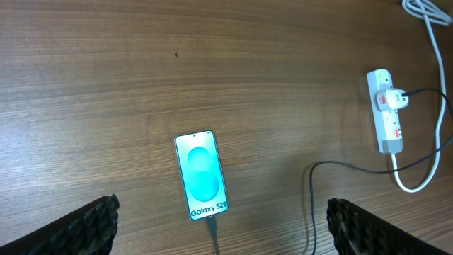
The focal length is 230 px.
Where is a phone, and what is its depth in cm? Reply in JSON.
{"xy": [197, 152], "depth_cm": 40.0}
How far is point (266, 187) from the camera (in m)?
0.441
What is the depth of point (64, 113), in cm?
34.7
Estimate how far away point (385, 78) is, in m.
0.557
